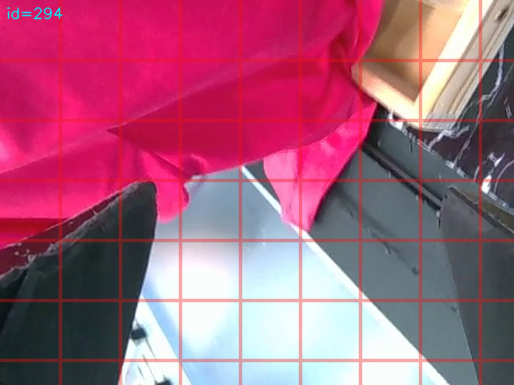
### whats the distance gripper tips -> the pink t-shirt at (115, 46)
146mm

